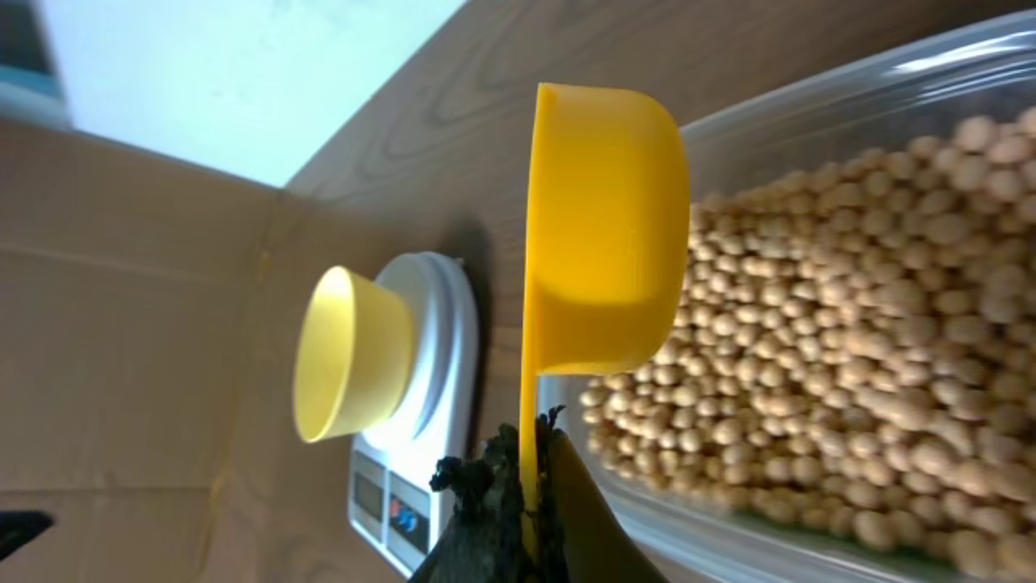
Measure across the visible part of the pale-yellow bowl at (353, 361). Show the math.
Actual span ≈ 9.8 cm
Edge pixels: (343, 435), (365, 281)
Apparent span = √((365 - 343)² + (435 - 281)²) = 156 px
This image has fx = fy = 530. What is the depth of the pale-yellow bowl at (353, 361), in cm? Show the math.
Distance from the camera = focal length · actual span / apparent span = 530 · 9.8 / 156 = 33.3 cm
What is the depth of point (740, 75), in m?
0.23
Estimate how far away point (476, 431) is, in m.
0.34
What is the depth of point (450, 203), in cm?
43.6
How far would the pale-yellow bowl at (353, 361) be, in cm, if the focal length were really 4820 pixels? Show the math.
Distance from the camera = focal length · actual span / apparent span = 4820 · 9.8 / 156 = 302.8 cm
